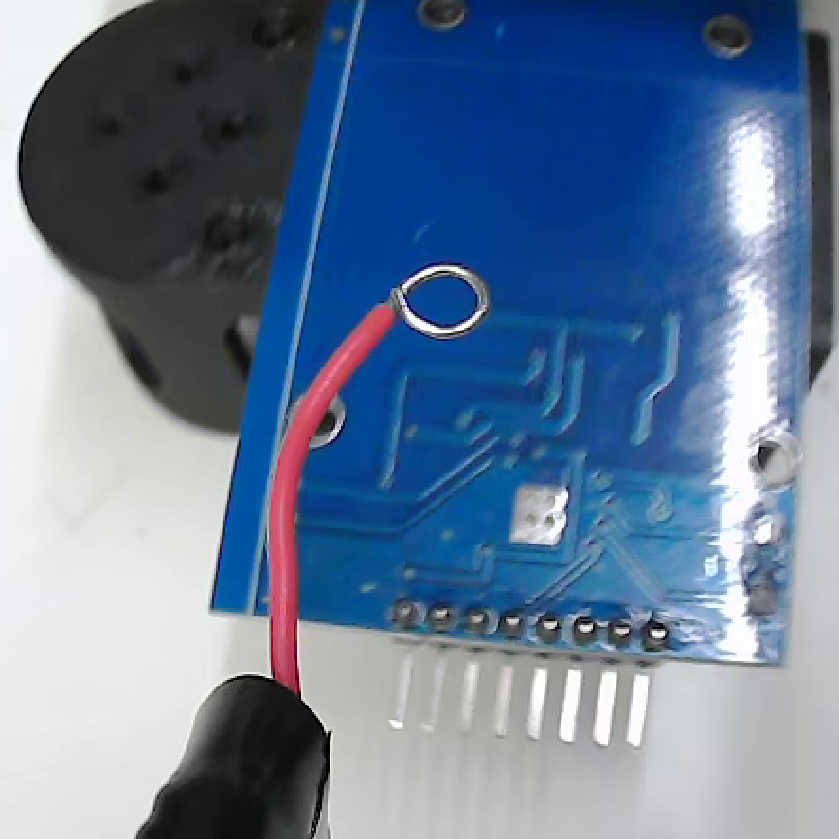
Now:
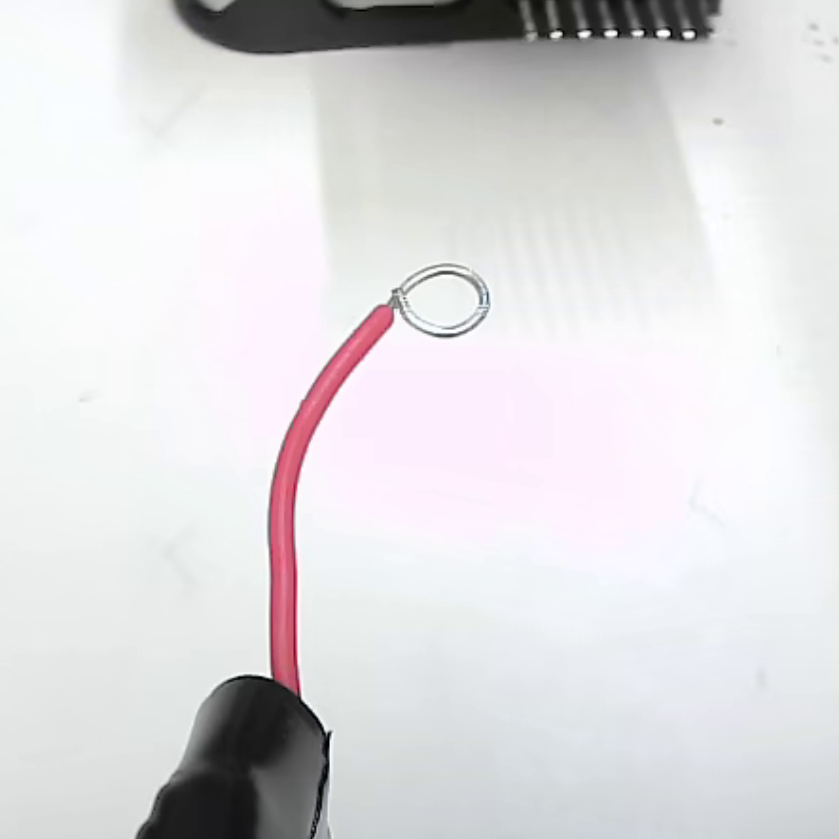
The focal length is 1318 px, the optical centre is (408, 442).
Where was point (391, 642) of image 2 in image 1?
out of view
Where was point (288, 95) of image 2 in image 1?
[217, 505]
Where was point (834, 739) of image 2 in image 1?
out of view
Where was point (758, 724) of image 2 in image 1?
out of view
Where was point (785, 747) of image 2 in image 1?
out of view
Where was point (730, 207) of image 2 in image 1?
[691, 757]
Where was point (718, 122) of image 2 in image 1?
hidden
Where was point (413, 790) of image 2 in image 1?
out of view
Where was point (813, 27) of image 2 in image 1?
out of view
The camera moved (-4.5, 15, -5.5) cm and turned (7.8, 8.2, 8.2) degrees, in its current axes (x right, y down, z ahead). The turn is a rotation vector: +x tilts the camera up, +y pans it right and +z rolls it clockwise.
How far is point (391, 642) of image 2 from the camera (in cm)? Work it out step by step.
Match in image 1: out of view, so can't triangulate
Depth ≈ 25.9 cm
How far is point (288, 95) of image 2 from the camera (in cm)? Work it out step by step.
Match in image 1: (217, 505)
Lens distortion: too large to triangulate
Depth ≈ 32.6 cm
